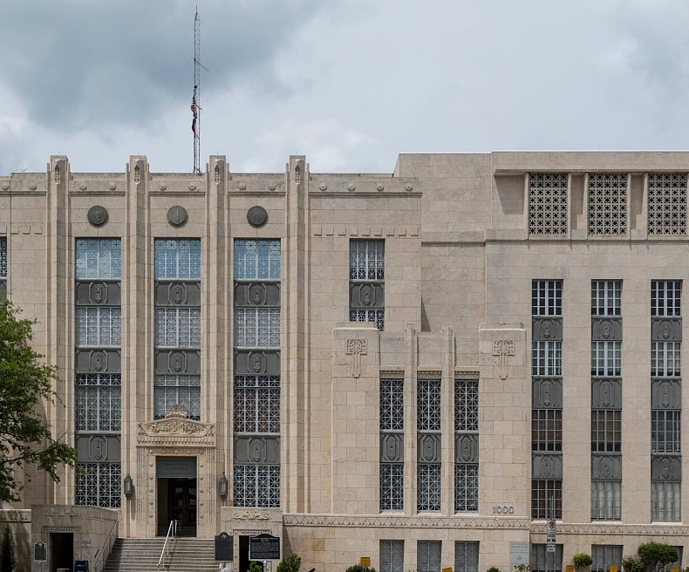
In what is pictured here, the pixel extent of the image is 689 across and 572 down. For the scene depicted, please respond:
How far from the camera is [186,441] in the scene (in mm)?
53831

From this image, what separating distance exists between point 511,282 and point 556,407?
21.3 feet

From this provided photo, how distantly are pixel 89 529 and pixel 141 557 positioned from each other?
3.93m

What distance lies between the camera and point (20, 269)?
5455cm

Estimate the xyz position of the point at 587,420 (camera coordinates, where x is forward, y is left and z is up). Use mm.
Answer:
(55204, -11895, -6594)

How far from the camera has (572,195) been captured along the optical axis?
56.3 metres

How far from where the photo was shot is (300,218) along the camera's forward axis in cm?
5474

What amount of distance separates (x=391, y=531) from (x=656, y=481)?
13679 millimetres

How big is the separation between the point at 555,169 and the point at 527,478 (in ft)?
50.2

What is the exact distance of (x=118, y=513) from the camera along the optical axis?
2101 inches

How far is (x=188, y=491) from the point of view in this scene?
5528 cm

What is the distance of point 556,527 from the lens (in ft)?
180

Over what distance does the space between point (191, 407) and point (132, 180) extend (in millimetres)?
11515

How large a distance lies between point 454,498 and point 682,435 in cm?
1206

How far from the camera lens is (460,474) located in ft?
173

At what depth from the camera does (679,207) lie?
184 ft

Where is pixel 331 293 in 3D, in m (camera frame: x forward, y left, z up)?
(54.78, 0.62, -0.36)

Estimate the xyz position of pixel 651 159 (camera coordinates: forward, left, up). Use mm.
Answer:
(55832, -15274, 6327)
